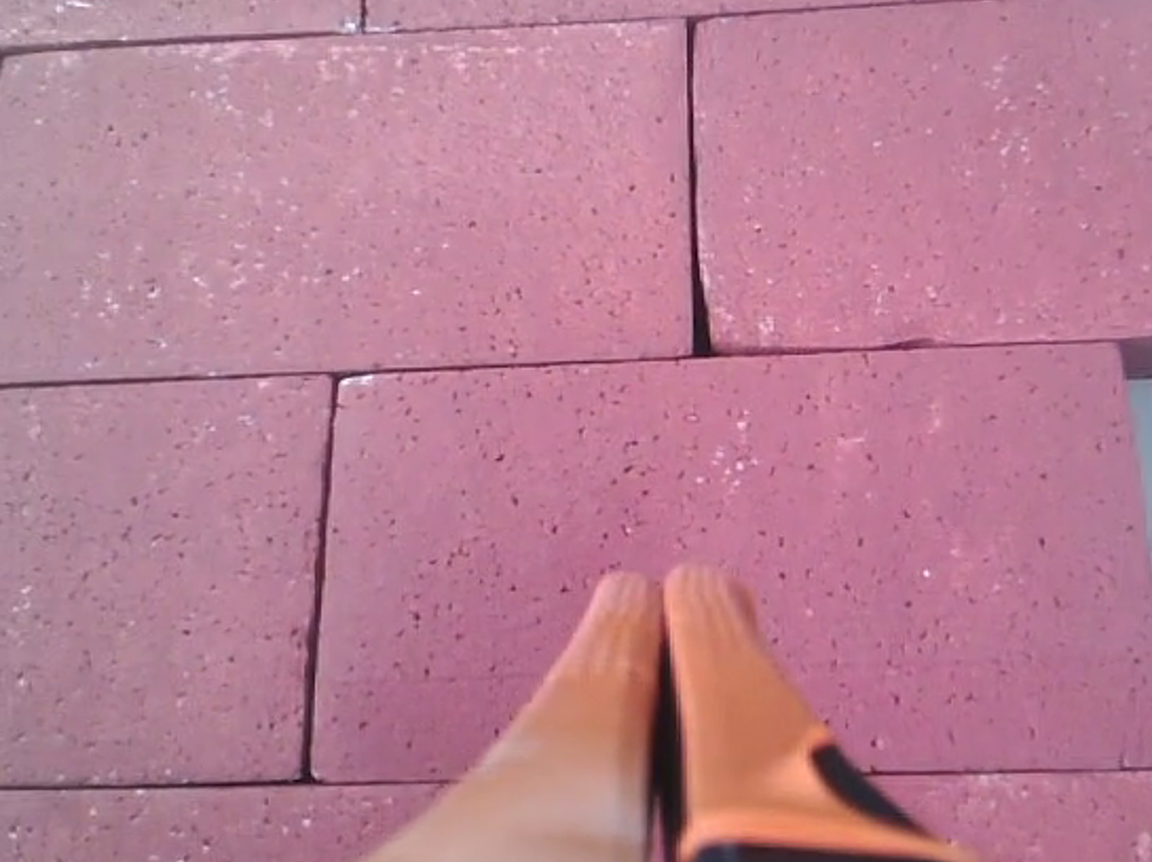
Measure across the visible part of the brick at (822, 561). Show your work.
Real span ≈ 23.6 cm
Opposite edges: (329, 570), (1149, 556)
Apparent span = √((1149 - 329)² + (570 - 556)²) = 820 px
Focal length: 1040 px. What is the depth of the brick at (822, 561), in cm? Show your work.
Distance = focal length × real span / apparent span = 1040 × 23.6 / 820 = 29.9 cm
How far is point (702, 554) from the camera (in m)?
0.303
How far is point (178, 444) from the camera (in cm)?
32.7
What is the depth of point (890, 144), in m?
0.333
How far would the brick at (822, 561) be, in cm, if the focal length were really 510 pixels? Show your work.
Distance = focal length × real span / apparent span = 510 × 23.6 / 820 = 14.7 cm
